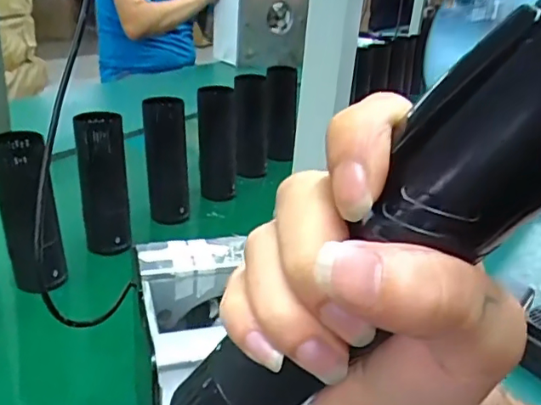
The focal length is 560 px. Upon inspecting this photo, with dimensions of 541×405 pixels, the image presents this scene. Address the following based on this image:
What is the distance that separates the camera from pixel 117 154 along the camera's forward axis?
0.662m

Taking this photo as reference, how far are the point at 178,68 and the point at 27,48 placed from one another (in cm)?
73.0

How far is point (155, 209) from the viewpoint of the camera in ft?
2.572

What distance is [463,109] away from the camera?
135 mm

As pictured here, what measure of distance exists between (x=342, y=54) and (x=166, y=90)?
1334mm

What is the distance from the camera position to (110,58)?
2034 millimetres

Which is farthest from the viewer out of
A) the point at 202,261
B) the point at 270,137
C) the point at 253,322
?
the point at 270,137

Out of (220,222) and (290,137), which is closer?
(220,222)

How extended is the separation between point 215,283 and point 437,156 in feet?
0.865

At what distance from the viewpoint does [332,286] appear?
130mm

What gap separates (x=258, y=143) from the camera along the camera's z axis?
992mm

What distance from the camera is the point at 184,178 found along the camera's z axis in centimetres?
78.6

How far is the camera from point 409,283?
0.430 ft

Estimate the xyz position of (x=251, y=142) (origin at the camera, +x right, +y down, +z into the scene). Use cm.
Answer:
(-3.3, -10.5, 98.0)

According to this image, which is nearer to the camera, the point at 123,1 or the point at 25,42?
the point at 123,1

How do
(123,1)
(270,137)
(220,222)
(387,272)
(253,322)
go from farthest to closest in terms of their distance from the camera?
(123,1) → (270,137) → (220,222) → (253,322) → (387,272)

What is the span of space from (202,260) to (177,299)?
3.1 centimetres

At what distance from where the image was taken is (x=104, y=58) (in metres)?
2.090

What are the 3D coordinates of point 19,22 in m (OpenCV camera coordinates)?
(-0.983, -0.707, 2.201)

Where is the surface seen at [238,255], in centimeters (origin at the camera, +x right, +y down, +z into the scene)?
(-2.2, 3.8, 39.4)

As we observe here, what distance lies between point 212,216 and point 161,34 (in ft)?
5.212

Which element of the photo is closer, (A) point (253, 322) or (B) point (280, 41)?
(A) point (253, 322)
